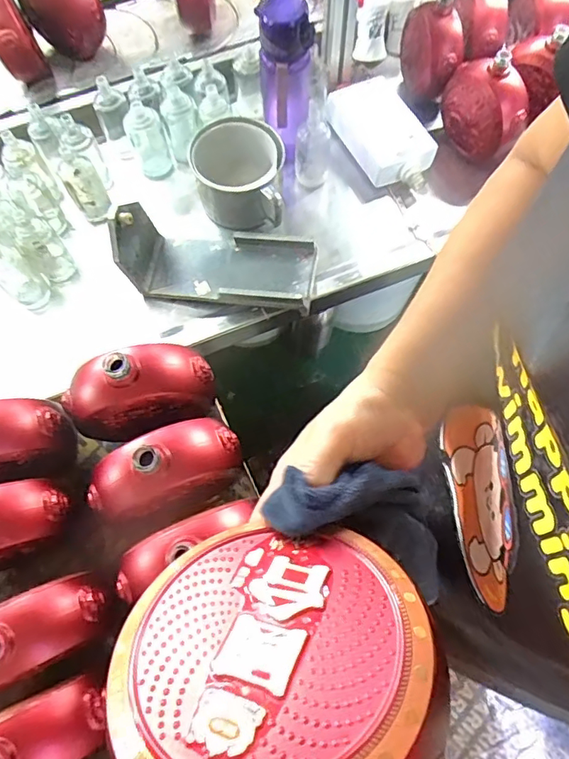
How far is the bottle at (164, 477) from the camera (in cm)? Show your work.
Endpoints: (88, 501), (237, 437)
Actual size ≈ 14.1 cm
Apparent size = √((237 − 88)² + (501 − 437)²) = 162 px
Focal length ≈ 510 px
Depth = focal length × actual size / apparent size = 510 × 14.1 / 162 = 44.4 cm
